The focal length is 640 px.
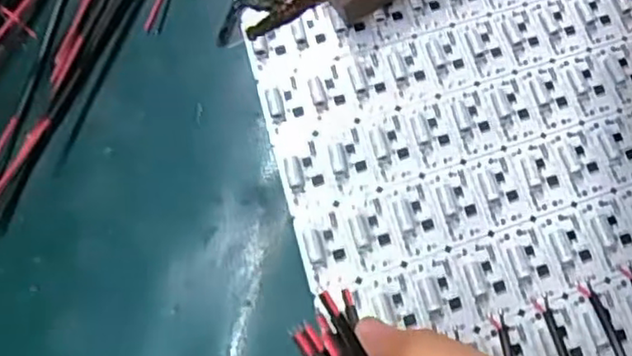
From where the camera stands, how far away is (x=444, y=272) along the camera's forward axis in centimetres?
27.0

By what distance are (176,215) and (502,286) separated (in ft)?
0.471

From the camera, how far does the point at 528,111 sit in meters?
0.286

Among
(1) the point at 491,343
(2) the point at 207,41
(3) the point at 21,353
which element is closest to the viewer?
(1) the point at 491,343

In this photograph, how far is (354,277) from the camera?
276 millimetres

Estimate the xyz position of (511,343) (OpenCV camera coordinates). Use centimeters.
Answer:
(8.1, 6.8, 25.6)

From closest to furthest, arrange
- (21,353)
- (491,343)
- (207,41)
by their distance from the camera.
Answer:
(491,343) → (21,353) → (207,41)

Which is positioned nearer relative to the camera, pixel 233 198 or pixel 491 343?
pixel 491 343

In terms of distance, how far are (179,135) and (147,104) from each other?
24 millimetres

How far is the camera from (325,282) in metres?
0.277

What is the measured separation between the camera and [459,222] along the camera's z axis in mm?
275

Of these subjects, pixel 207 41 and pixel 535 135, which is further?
pixel 207 41

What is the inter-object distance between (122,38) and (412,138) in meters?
0.154

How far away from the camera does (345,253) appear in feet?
0.916

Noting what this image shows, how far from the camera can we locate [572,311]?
0.255 m

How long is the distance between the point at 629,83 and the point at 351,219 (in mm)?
148

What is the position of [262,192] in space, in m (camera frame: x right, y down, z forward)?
(-0.021, 0.005, 0.295)

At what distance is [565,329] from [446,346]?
0.085 metres

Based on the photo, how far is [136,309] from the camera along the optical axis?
0.947ft

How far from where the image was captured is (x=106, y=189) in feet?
1.007

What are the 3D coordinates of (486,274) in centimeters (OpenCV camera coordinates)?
(7.3, 4.1, 26.7)

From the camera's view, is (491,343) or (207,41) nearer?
(491,343)
